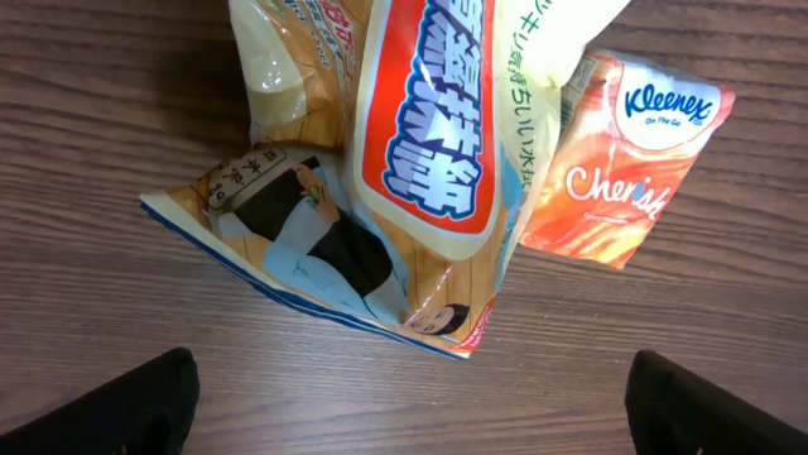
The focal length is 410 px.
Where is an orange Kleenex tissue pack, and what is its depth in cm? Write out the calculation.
Pixel: (628, 164)
Endpoints: (598, 262), (658, 69)
Apparent size = sqrt((658 - 598)**2 + (262 - 69)**2) = 202 px
True size ~ 7.2 cm
Distance from the camera = focal length * true size / apparent size = 410 * 7.2 / 202 = 14.6 cm
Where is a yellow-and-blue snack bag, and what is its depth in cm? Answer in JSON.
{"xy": [429, 164], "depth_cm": 10.1}
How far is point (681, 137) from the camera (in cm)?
13.7
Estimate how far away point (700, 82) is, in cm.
13.5
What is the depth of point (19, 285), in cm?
17.5
